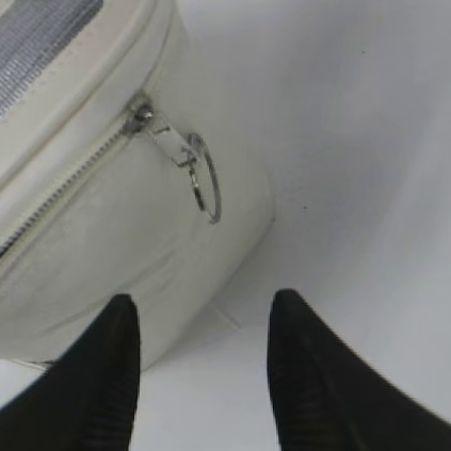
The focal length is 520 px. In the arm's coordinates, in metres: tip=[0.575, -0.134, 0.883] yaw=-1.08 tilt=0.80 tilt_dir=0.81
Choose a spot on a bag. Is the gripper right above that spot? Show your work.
Bag: pixel (59, 165)
Where the gripper would land: (280, 365)
Error right in the image ≈ -0.036 m
Error up in the image ≈ 0.044 m
Image right, in the arm's axes = (cos(yaw), sin(yaw)) = (cos(-1.08), sin(-1.08)) = (0.471, -0.882)
Image up, in the arm's axes = (-sin(yaw), cos(yaw)) = (0.882, 0.471)
Move = error right × image right + error up × image up = -0.036 × (0.471, -0.882) + 0.044 × (0.882, 0.471) = (0.022, 0.052) m
New position = tip + move = (0.575, -0.134) + (0.022, 0.052) = (0.597, -0.082) m
Distance to move = √(0.022² + 0.052²) = 0.056 m
Lined up (within 0.02 m)? 0.056 ≥ 0.02, so no
